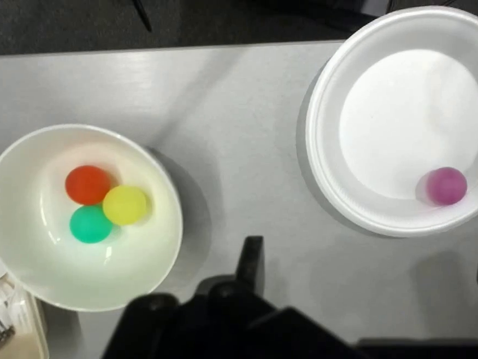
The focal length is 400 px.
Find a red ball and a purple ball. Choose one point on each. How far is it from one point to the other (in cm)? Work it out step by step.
Red ball: at (88, 184), depth ≈ 39.4 cm
Purple ball: at (446, 185), depth ≈ 41.7 cm
Difference across the image ≈ 36.1 cm
Depth difference = 41.7 - 39.4 = 2.3 cm
Straight-line distance = √(difference across the image² + depth difference²) = √(36.1² + 2.3²) = 36.2 cm
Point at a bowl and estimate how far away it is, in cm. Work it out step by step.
Location: (78, 270)
Edges: (2, 261), (165, 170)
Span in pixels = √((165 - 2)² + (261 - 170)²) = 187 px
True span ≈ 18.0 cm
Distance = focal length · true span / span in pixels = 400 · 18.0 / 187 = 38.5 cm
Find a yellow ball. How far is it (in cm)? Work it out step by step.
Location: (125, 205)
Edges: (118, 185), (134, 223)
Span in pixels = √((134 - 118)² + (223 - 185)²) = 41 px
True span ≈ 4.1 cm
Distance = focal length · true span / span in pixels = 400 · 4.1 / 41 = 40.0 cm
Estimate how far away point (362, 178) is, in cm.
44.0
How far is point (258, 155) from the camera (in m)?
0.432
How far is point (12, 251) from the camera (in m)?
0.381
